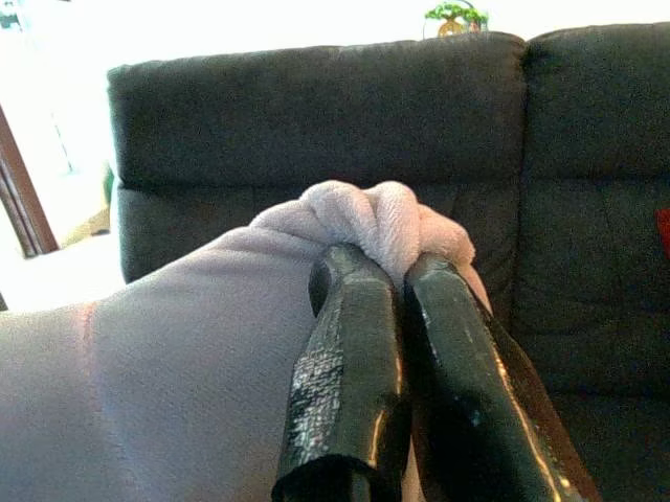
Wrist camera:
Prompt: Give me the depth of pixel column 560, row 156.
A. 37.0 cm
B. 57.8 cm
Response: B. 57.8 cm

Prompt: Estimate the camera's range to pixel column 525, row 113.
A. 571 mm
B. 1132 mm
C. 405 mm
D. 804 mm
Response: A. 571 mm

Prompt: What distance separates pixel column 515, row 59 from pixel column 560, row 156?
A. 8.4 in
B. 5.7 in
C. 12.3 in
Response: B. 5.7 in

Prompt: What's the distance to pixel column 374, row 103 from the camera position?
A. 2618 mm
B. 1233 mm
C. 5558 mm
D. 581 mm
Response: D. 581 mm

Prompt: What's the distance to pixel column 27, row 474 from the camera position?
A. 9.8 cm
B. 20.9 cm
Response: A. 9.8 cm

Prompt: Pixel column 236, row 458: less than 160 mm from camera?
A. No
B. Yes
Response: B. Yes

